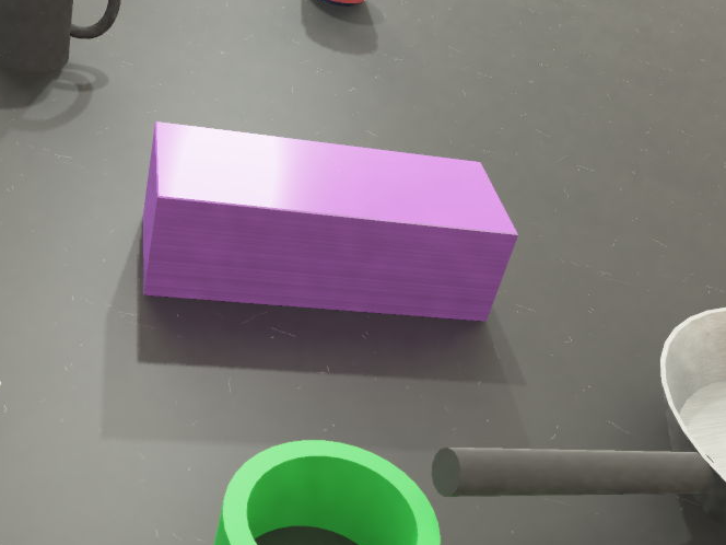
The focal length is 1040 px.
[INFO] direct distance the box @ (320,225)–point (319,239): 0.9 cm
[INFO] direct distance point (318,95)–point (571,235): 26.1 cm
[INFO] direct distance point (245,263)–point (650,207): 41.4 cm
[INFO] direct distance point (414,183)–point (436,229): 5.0 cm
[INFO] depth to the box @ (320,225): 62.0 cm
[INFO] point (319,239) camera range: 62.5 cm
